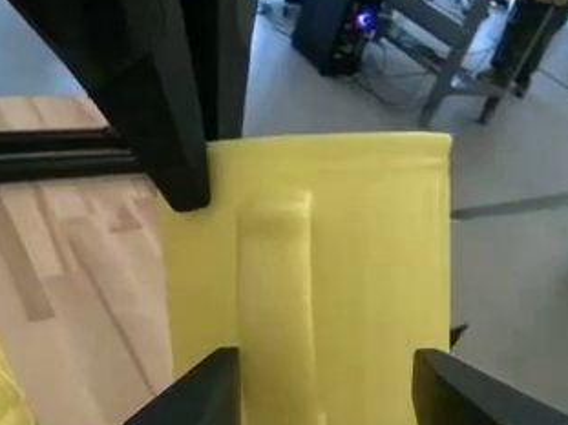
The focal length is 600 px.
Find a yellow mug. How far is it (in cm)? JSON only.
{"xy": [311, 261], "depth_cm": 13.3}
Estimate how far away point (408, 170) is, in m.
0.135
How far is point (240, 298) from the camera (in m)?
0.131
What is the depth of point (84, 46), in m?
0.133
